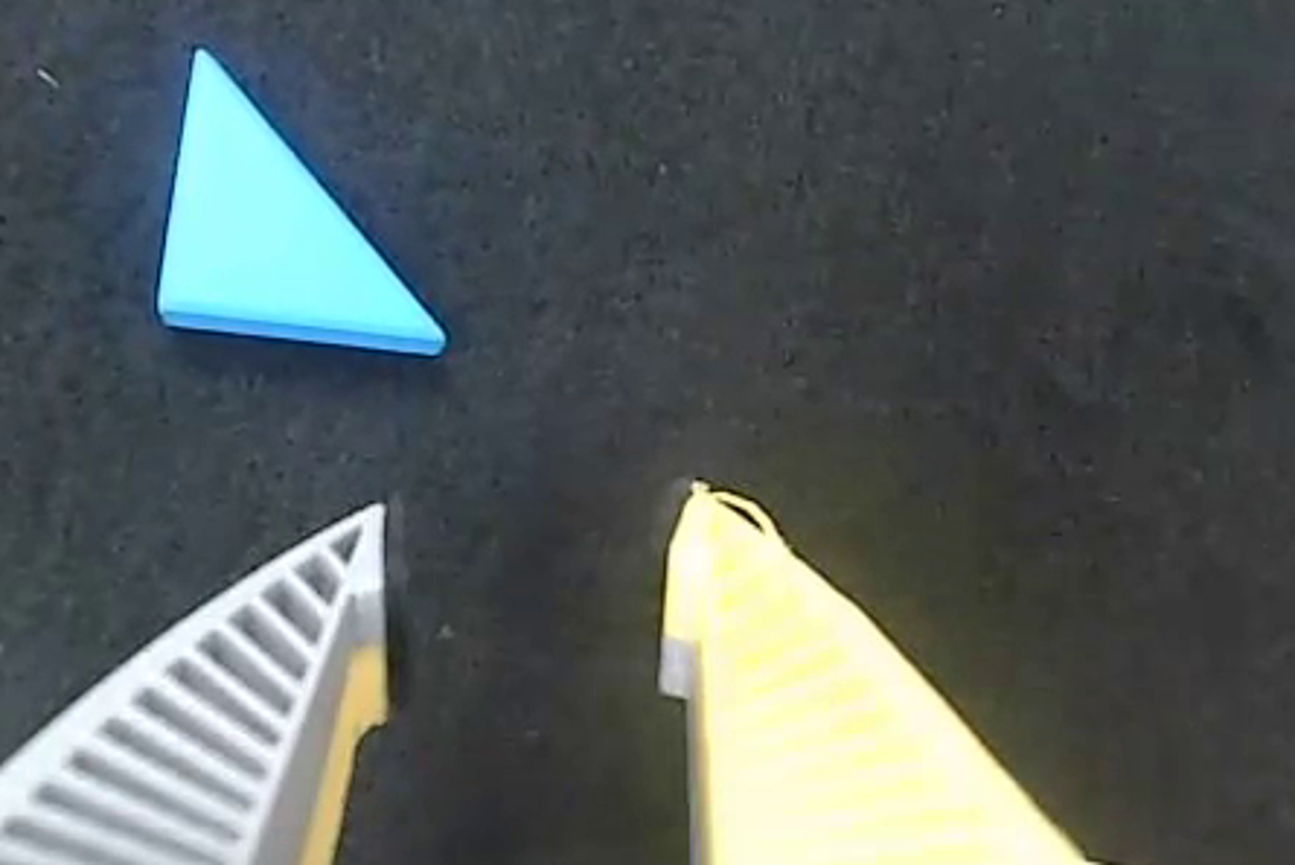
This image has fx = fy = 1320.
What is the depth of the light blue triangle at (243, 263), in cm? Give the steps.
Real size ≈ 2.5 cm
Edges: (169, 326), (327, 193)
Size in pixels = √((327 - 169)² + (326 - 193)²) = 207 px
Depth = focal length · real size / size in pixels = 1320 · 2.5 / 207 = 15.9 cm
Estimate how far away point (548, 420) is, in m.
0.17
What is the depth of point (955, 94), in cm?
18.4
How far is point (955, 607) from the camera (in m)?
0.17
